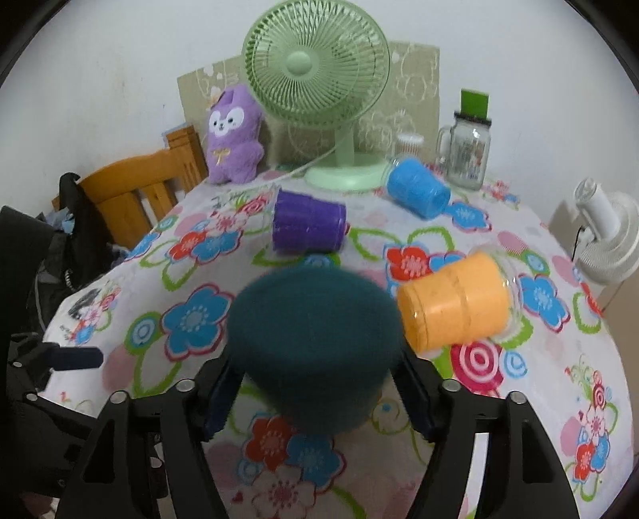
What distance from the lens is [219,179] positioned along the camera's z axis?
47.1 centimetres

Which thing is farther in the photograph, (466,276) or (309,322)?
(466,276)

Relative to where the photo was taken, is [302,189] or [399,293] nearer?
[399,293]

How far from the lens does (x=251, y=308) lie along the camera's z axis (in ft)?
0.286

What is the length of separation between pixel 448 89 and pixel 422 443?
1.938 feet

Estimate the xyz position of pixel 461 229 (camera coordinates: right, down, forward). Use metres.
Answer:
(0.193, -0.059, 0.285)

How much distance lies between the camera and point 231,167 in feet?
1.452

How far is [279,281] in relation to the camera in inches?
3.77

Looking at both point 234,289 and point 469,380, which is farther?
point 234,289

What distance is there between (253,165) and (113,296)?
35.9 centimetres

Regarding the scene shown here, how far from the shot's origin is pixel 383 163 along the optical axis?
0.422 metres

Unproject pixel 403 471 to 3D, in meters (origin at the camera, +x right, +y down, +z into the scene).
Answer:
(0.055, 0.125, 0.110)

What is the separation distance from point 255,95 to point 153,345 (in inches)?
14.55

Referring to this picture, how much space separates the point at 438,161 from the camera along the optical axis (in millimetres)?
471

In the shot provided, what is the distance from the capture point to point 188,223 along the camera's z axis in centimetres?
37.0

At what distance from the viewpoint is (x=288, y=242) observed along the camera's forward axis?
24.4 cm

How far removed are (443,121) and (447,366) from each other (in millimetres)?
505
